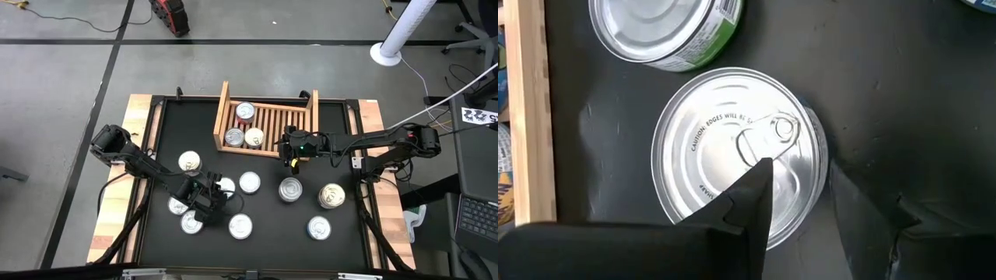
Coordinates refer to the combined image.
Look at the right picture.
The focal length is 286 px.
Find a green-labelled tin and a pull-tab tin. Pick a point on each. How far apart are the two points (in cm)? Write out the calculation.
Green-labelled tin: at (668, 12), depth: about 14.1 cm
Pull-tab tin: at (738, 153), depth: about 14.0 cm
Offset across the image: about 7.9 cm
Depth offset = 14.1 - 14.0 = 0.1 cm
Total distance = sqrt(offset across the image^2 + depth offset^2) = sqrt(7.9^2 + 0.1^2) = 7.9 cm
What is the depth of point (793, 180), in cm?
13.0
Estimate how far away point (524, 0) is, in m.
0.21
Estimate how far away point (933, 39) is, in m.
0.13
